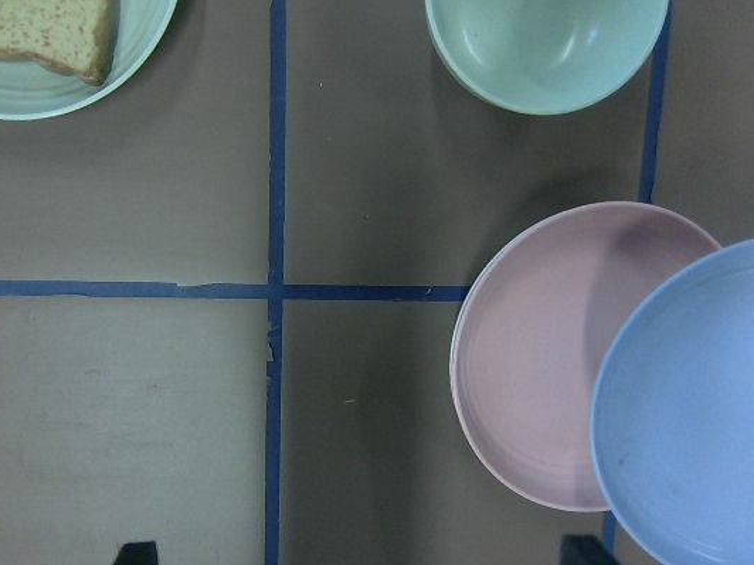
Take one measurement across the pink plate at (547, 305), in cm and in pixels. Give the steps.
Physical size ≈ 19.4 cm
Opposite edges: (502, 481), (622, 201)
Size in pixels = sqrt((622 - 502)^2 + (481 - 201)^2) = 305 px
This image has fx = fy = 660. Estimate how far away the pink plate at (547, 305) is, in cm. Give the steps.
Depth = focal length * physical size / size in pixels = 660 * 19.4 / 305 = 42.0 cm
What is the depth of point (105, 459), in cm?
44.5
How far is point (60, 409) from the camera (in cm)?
43.8
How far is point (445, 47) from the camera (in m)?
0.381
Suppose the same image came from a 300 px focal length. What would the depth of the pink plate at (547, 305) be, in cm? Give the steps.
Depth = focal length * physical size / size in pixels = 300 * 19.4 / 305 = 19.1 cm
